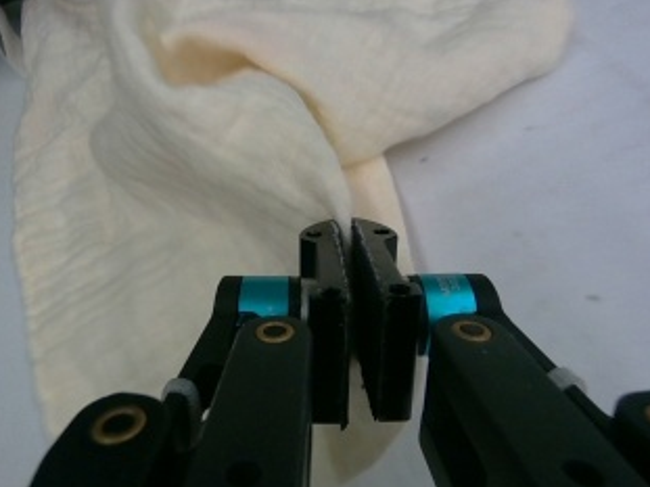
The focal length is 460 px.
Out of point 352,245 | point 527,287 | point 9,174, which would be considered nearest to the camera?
point 352,245

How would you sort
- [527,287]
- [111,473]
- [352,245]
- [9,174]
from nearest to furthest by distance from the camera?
[111,473] → [352,245] → [527,287] → [9,174]

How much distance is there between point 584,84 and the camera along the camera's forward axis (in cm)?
16.8

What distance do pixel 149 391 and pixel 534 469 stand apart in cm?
11.2

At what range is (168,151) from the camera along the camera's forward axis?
0.16 metres

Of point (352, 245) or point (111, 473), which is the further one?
point (352, 245)

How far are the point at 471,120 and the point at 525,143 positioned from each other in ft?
0.07

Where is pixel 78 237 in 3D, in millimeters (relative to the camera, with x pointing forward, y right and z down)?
(170, -96, -2)

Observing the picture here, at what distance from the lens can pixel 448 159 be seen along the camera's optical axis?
0.16 m

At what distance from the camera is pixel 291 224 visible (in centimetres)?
14.0

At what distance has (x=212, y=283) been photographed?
147 millimetres

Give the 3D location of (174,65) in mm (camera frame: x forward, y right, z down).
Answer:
(165, -56, -66)

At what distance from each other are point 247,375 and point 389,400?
0.03 metres

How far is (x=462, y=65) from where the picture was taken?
6.29 inches

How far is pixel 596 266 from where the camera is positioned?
0.435 ft

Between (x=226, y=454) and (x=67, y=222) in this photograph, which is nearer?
(x=226, y=454)

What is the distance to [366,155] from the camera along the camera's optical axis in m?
0.16

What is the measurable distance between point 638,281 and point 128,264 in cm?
15.9

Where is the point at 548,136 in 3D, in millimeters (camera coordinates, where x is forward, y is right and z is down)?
(159, 76, -36)

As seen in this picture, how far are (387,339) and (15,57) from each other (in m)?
0.28

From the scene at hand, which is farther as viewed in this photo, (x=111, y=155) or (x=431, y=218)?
(x=111, y=155)

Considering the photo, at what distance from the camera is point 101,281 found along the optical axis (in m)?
0.16

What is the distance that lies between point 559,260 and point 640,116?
0.210ft
